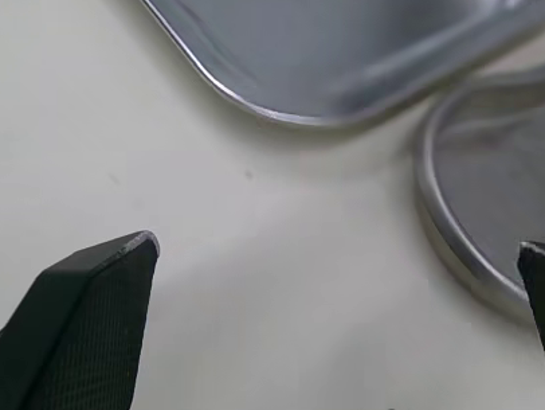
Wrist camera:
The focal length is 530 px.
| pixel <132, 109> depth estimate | 0.206 meters |
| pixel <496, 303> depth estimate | 0.171 meters |
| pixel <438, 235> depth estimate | 0.193 meters |
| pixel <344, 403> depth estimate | 0.160 meters |
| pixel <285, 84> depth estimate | 0.219 meters |
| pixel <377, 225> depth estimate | 0.194 meters |
